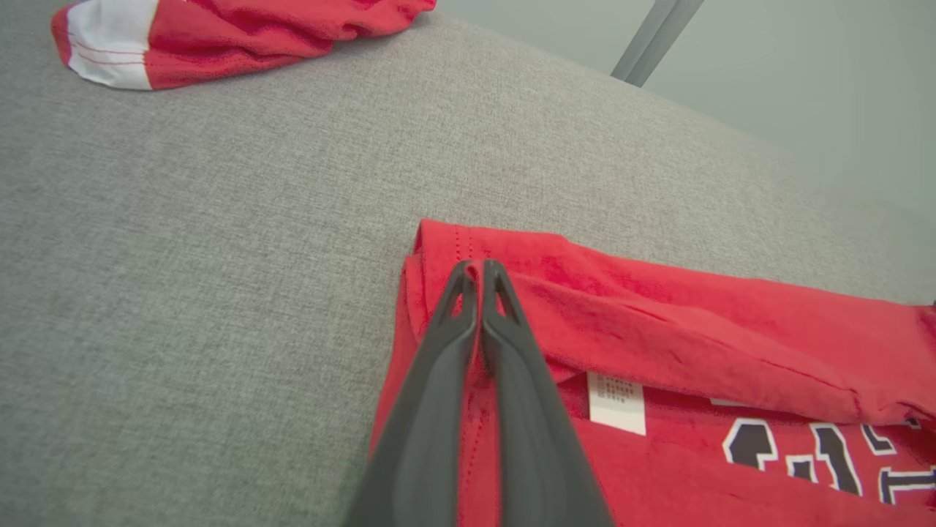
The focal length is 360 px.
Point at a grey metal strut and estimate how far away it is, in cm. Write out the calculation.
Position in the image: (655, 40)
Endpoints: (640, 26), (670, 47)
Span in the image = √((670 − 640)² + (47 − 26)²) = 37 px
Real span ≈ 6.1 cm
Depth = focal length × real span ÷ span in the image = 360 × 6.1 ÷ 37 = 59.4 cm
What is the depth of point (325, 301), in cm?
13.1
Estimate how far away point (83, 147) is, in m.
0.136
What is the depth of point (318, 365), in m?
0.120
